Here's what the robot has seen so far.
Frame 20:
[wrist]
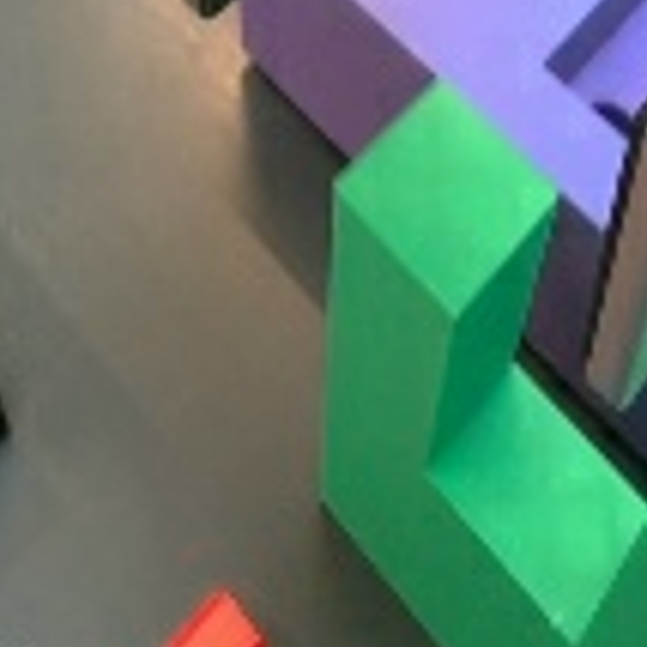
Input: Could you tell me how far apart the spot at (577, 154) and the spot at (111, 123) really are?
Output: That's roughly 0.152 m.
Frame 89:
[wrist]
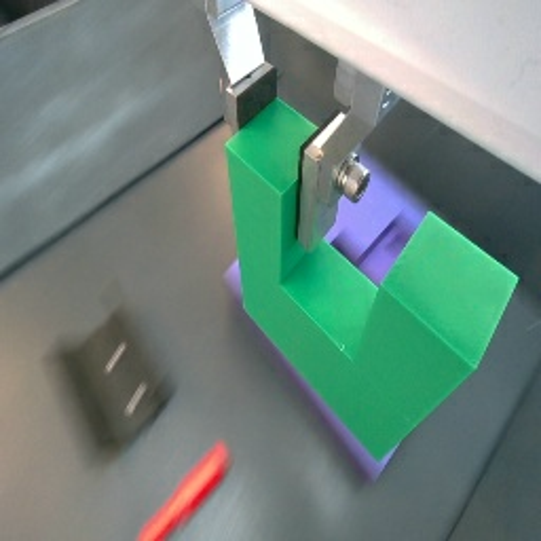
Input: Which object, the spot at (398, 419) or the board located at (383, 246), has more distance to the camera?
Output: The board located at (383, 246), it's more distant.
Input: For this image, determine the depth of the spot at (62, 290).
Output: Roughly 0.455 m from the viewpoint.
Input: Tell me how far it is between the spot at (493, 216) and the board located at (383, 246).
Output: Roughly 0.145 m.
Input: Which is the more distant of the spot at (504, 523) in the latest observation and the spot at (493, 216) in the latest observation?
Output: It would be the spot at (493, 216) in the latest observation.
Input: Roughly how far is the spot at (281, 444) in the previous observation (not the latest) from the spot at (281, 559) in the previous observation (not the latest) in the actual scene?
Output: 0.025 m or so.
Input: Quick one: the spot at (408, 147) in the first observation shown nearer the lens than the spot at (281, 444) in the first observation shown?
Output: yes
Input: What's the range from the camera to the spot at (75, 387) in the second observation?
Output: It's about 0.373 m away.
